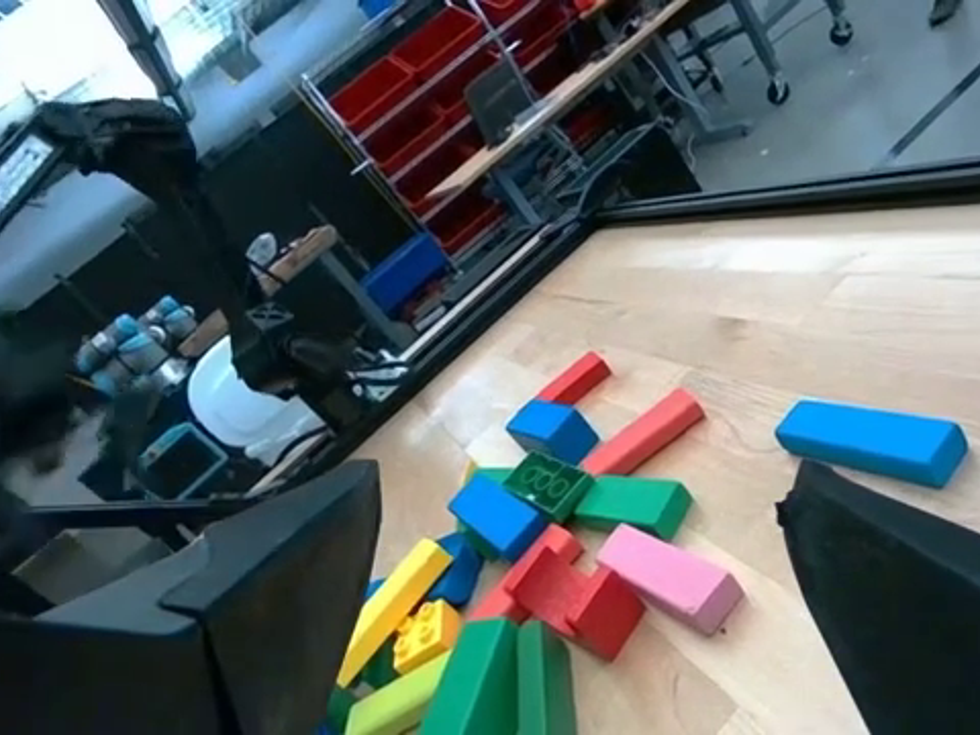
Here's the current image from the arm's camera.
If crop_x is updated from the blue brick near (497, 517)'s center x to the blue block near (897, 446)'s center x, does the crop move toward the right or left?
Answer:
Right.
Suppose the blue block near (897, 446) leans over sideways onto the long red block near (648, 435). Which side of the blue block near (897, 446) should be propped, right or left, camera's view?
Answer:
Left.
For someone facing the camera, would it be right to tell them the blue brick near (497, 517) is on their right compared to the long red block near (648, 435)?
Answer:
Yes.
